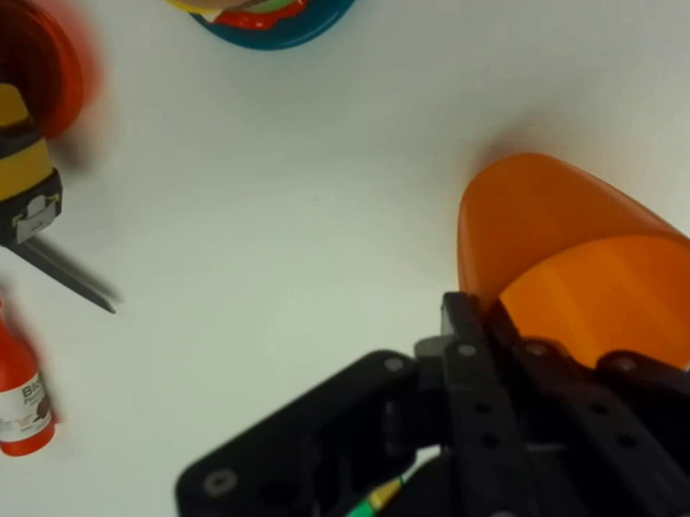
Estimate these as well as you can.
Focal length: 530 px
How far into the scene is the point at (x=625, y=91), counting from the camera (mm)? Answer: 199
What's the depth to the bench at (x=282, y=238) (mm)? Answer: 266
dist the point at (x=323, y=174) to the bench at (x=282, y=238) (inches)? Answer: 1.6
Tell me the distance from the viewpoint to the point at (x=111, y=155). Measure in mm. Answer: 271
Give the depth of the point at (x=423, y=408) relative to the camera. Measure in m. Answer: 0.122
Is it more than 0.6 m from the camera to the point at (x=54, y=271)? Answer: no
